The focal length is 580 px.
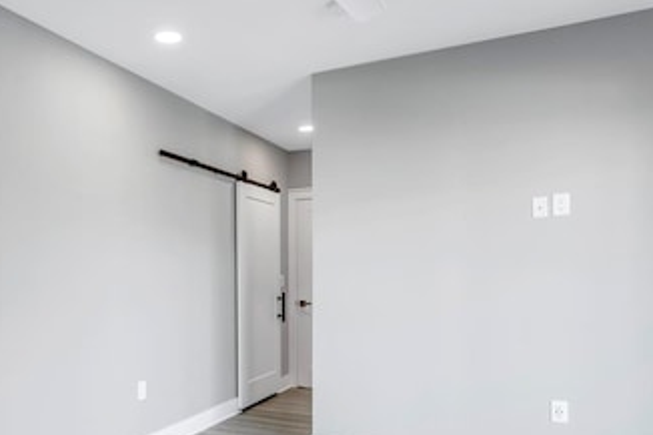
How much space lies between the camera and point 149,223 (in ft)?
13.1

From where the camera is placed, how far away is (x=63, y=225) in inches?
124

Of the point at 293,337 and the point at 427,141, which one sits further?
the point at 293,337

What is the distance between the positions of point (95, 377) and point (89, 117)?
5.26 ft

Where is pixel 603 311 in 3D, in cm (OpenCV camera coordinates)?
(149, 55, 355)

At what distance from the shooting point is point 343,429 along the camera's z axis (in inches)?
153

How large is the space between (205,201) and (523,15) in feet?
8.29

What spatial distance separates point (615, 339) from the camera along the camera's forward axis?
3.51 metres

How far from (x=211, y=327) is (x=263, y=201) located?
4.99 ft

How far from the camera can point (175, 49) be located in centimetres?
358

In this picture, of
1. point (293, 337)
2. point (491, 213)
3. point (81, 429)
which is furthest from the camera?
point (293, 337)

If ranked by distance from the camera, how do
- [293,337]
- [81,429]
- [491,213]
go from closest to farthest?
[81,429] < [491,213] < [293,337]

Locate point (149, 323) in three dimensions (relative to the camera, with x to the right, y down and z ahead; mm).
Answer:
(-1253, 745, 3897)

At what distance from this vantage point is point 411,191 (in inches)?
156

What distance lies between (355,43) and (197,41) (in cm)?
95

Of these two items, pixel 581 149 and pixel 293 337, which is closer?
pixel 581 149

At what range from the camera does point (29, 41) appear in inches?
119

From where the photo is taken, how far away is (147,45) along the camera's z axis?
3480mm

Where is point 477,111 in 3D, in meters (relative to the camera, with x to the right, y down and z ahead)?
(0.86, -0.61, 3.88)

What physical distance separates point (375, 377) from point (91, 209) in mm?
2138

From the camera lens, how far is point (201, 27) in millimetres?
3306

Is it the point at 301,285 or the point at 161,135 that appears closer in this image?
the point at 161,135

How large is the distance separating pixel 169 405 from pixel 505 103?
9.77ft
